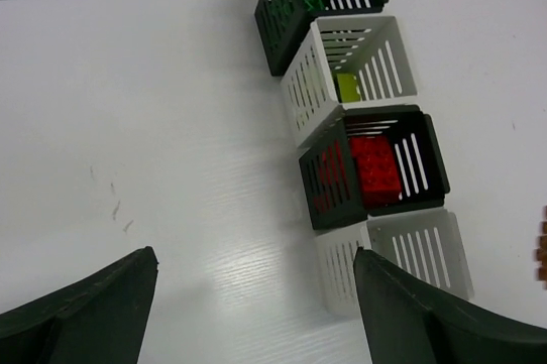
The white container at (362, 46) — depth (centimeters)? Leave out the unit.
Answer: 37.7
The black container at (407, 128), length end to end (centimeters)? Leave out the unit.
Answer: 12.5
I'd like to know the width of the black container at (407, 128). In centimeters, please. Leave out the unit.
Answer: 8.4
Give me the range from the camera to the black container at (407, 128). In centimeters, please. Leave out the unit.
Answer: 34.6
